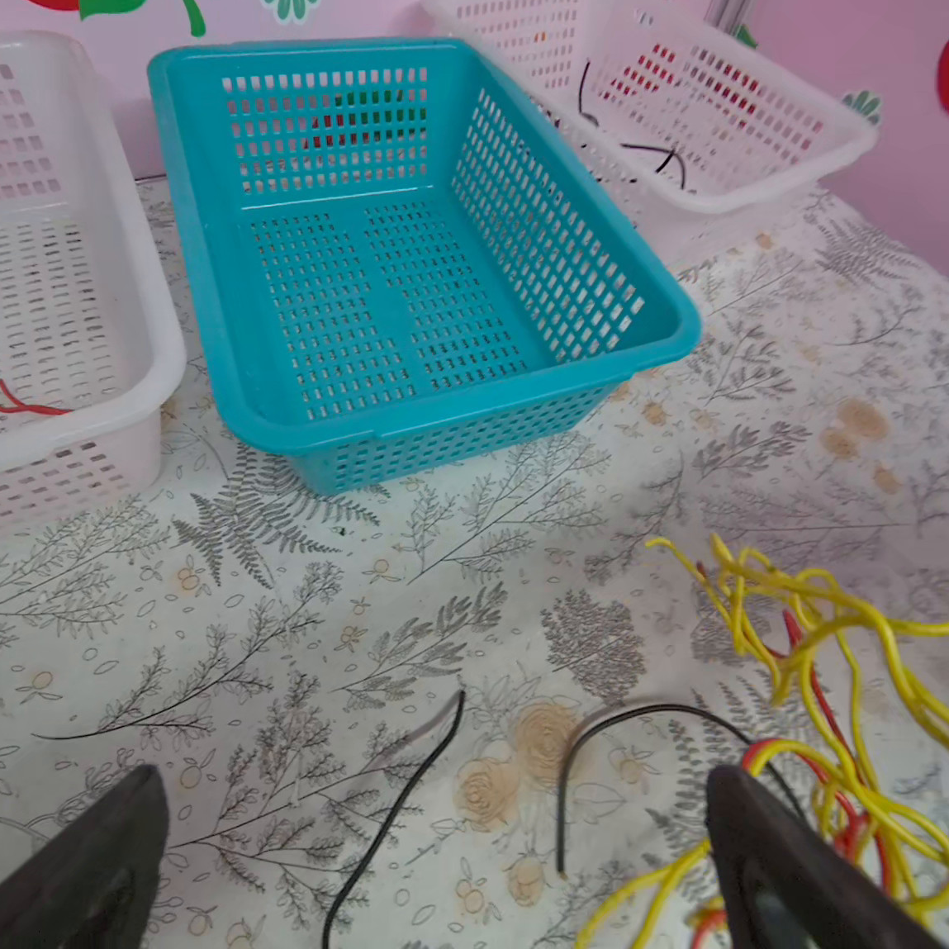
[INFO] gripper advance to level with the blue basket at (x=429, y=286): 16 inches.
